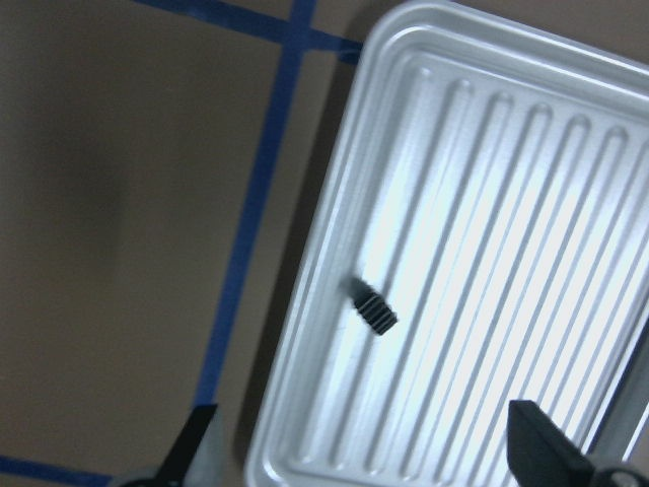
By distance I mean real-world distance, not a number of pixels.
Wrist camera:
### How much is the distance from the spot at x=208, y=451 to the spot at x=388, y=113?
15.9 centimetres.

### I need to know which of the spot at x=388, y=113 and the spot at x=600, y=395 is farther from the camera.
The spot at x=600, y=395.

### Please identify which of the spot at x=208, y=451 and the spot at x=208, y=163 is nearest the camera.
The spot at x=208, y=451.

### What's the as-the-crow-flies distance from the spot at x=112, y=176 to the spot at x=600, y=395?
27.5 centimetres.

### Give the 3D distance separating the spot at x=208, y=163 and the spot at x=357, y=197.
7.1 centimetres.

